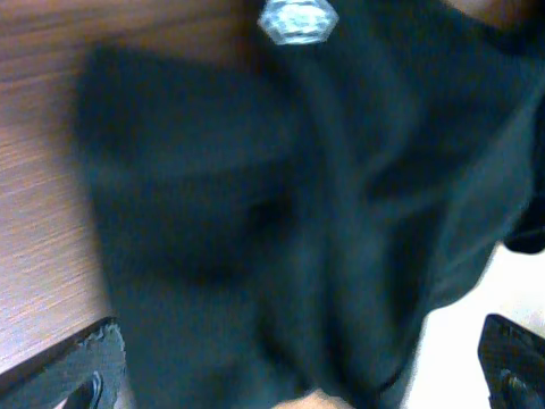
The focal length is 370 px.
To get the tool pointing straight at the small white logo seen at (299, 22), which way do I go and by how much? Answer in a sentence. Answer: The move is 1 mm left and 73 mm up.
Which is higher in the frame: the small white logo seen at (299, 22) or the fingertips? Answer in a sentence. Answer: The small white logo seen at (299, 22) is higher in the frame.
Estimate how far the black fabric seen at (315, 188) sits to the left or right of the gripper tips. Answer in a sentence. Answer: It's 6 mm right.
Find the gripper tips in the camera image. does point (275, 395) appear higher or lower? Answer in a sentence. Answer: Point (275, 395) is lower in the camera image.
